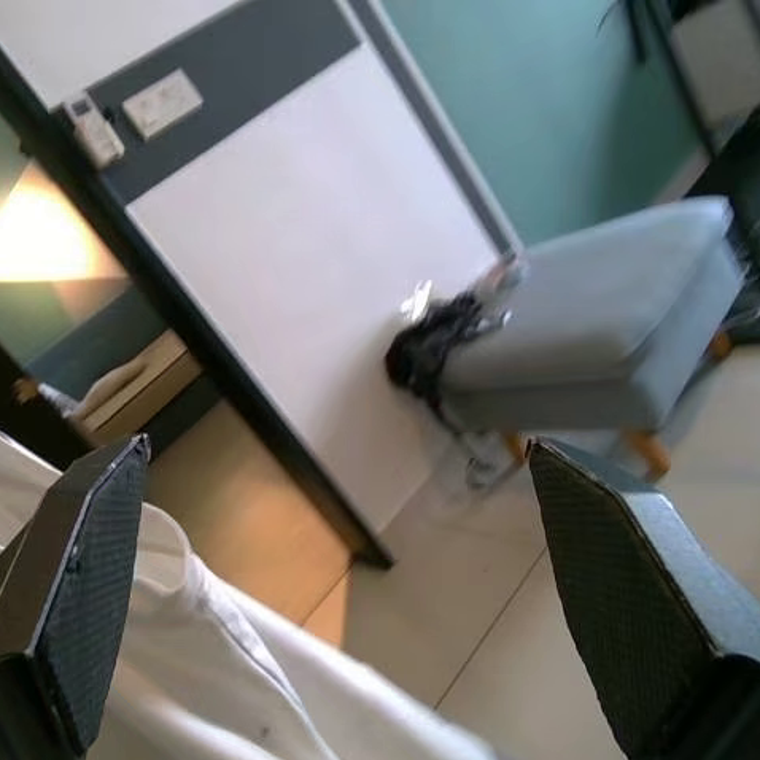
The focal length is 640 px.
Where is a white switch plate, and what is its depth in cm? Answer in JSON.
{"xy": [159, 104], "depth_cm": 120.5}
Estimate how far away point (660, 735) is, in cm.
7.8
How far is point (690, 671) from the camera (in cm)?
6.8
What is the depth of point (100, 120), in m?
1.143
